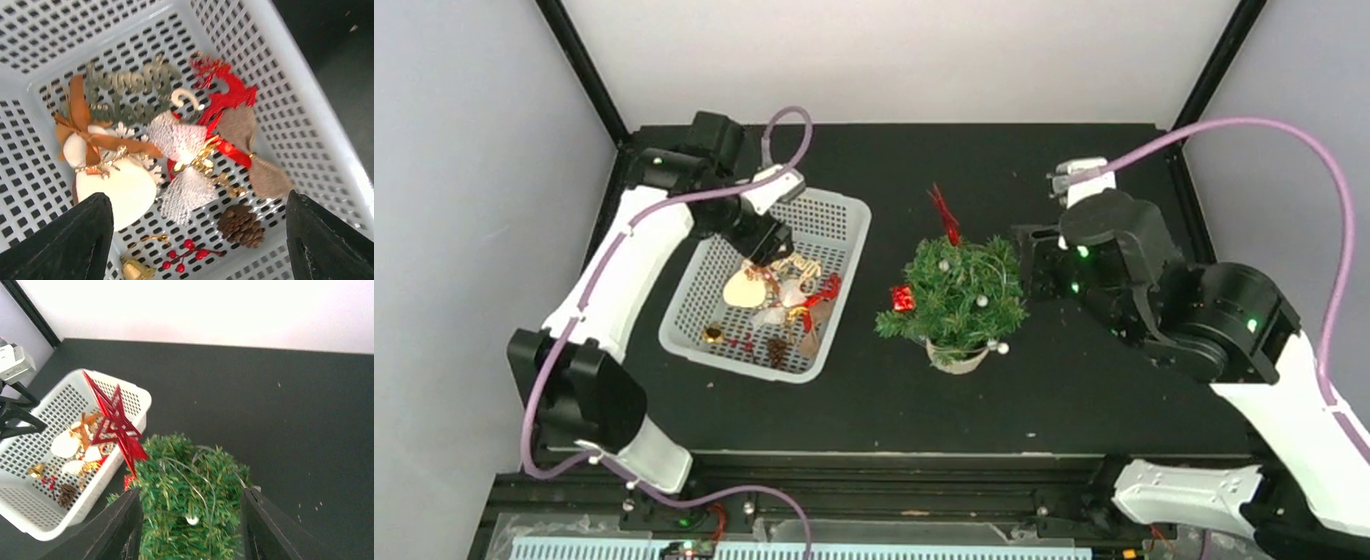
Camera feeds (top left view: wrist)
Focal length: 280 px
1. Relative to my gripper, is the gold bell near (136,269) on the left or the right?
left
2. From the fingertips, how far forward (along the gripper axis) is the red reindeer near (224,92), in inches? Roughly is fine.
roughly 8 in
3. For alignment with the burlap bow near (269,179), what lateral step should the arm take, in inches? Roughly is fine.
3 in to the right
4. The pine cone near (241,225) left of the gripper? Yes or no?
no
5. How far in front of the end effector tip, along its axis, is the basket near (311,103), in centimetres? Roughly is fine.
roughly 11 cm
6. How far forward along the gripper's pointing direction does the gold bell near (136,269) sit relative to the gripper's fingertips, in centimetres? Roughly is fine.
roughly 11 cm
